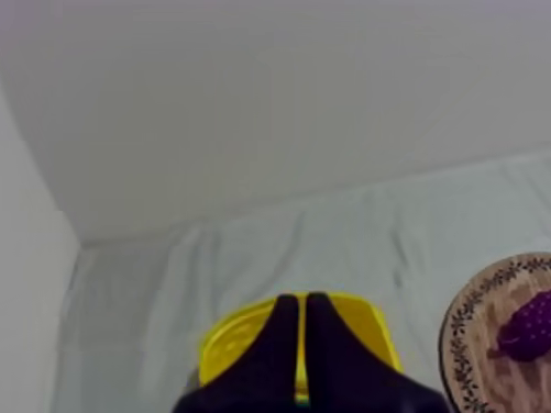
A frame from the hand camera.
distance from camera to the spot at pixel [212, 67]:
22.5in
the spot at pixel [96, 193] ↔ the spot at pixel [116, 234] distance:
3.6in
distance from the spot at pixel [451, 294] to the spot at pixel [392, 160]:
10.1in
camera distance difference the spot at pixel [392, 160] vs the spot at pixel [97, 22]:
6.7in
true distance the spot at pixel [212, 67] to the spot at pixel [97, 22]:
7.1in
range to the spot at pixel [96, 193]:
26.7in
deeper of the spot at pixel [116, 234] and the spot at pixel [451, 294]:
the spot at pixel [116, 234]
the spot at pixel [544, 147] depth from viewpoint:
26.5in
